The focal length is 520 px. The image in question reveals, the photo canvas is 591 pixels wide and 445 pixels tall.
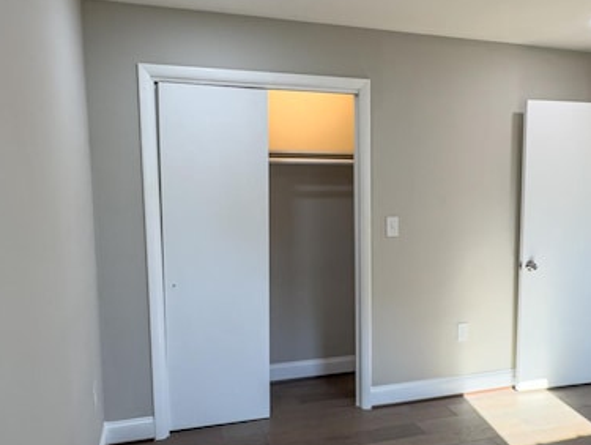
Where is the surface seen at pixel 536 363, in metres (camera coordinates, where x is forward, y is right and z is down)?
(3.55, 1.74, 1.02)

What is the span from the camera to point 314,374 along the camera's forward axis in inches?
161

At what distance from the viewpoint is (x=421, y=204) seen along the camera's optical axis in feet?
11.1

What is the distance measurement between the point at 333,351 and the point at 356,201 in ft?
4.67

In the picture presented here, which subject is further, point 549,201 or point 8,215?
point 549,201

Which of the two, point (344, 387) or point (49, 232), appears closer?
point (49, 232)

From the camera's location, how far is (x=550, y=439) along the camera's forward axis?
2.83 meters

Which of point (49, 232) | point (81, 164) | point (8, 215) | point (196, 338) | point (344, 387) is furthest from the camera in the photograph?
point (344, 387)

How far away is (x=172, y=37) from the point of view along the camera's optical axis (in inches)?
118

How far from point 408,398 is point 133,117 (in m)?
2.45

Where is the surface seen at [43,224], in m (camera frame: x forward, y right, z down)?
(1.72, -0.77, 0.01)

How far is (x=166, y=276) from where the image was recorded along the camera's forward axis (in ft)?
10.2

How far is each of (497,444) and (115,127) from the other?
2752 millimetres

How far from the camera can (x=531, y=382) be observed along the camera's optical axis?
11.6ft

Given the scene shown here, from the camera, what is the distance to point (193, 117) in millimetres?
3075

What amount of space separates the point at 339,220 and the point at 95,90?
6.33 ft

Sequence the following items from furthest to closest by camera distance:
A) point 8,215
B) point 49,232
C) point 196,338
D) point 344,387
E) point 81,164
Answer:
point 344,387 > point 196,338 > point 81,164 > point 49,232 > point 8,215

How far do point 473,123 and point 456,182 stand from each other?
412mm

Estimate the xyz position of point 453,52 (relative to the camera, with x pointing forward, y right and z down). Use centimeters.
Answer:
(338, 105, -112)

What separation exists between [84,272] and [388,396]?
6.67ft

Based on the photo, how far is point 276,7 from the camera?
9.53 feet

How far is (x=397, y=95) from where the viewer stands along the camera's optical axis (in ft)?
10.8
